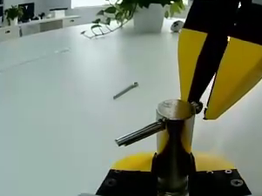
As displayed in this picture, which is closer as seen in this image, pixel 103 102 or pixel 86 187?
pixel 86 187

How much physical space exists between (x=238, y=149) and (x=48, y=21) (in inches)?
135.77

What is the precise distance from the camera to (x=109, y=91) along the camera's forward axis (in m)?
0.257

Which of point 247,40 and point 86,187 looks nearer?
point 247,40

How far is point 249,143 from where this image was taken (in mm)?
142

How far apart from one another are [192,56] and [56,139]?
0.143 metres

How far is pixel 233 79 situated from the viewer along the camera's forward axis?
0.079 m

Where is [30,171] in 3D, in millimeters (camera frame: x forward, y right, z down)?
(127, -86, 62)

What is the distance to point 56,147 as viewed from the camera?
0.515 feet

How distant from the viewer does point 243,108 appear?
196mm

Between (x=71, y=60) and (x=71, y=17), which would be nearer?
(x=71, y=60)

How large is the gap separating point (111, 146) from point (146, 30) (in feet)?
2.282

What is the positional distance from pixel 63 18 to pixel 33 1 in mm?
2391

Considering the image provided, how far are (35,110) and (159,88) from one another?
175 mm

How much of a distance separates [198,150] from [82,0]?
13.597ft

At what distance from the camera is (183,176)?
4.10 inches

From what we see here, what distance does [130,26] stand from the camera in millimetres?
957

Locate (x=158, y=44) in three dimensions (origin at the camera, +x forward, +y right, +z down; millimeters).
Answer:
(529, 82, -159)

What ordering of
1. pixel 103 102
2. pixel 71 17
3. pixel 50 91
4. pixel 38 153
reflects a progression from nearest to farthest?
pixel 38 153
pixel 103 102
pixel 50 91
pixel 71 17

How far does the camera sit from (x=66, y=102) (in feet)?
0.758

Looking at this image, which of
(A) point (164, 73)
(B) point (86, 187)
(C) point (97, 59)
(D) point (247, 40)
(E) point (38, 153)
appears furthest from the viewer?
(C) point (97, 59)

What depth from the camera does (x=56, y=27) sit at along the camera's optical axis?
9.926 feet

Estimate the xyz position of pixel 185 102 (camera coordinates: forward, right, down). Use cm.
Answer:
(9.5, 2.9, 0.3)
